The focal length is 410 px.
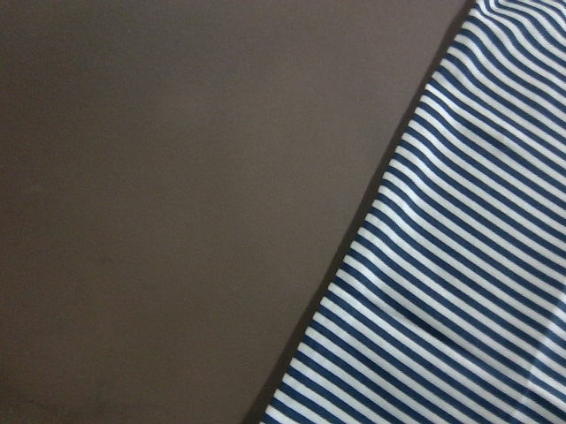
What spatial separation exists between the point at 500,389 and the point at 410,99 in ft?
0.404

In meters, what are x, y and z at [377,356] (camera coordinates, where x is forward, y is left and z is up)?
(0.161, -0.037, -0.056)

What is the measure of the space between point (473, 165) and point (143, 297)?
0.147m

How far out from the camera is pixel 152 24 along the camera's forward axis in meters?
0.182

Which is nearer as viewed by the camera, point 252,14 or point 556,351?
point 556,351

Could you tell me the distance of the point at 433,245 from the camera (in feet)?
0.552

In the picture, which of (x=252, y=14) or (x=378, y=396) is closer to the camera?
(x=378, y=396)

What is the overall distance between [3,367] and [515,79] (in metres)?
0.244

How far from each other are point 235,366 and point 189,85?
11.9cm

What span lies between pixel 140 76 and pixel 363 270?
0.126 m

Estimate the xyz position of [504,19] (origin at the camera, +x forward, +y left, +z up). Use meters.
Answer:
(0.181, -0.098, 0.086)

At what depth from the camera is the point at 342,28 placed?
18.2 centimetres

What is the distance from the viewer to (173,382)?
0.161 metres

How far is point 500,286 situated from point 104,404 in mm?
163

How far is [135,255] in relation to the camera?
167mm

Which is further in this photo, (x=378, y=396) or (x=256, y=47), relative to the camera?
(x=256, y=47)

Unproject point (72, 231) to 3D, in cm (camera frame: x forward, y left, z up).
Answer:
(16.8, 8.6, -0.7)

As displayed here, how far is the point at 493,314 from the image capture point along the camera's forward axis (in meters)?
0.164

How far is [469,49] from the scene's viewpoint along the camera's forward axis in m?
0.179

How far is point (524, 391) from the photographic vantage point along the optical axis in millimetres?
160

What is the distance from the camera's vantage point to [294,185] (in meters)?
0.172
